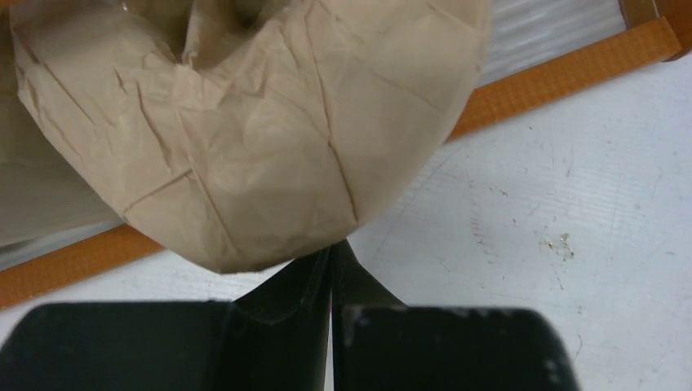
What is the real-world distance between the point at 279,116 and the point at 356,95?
16 mm

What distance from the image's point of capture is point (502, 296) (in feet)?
0.67

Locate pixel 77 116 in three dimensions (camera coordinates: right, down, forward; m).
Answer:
(-0.056, -0.017, 0.073)

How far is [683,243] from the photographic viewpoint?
198mm

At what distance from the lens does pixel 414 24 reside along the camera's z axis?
0.07 metres

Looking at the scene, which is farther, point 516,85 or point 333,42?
point 516,85

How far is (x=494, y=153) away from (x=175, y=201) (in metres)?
0.18

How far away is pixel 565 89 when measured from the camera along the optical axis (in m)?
0.17

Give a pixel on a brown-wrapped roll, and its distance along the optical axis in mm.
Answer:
(261, 138), 70 mm

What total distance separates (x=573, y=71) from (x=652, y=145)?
0.07 meters

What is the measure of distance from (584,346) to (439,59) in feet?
0.69

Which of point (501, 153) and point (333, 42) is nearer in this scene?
point (333, 42)

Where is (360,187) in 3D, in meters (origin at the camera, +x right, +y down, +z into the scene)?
(0.004, -0.003, 0.076)

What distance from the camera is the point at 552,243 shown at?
7.92 inches

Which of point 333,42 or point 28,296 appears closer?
point 333,42

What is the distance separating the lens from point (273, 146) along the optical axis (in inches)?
2.76

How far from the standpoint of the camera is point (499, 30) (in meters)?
0.19

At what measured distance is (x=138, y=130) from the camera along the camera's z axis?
0.234 feet
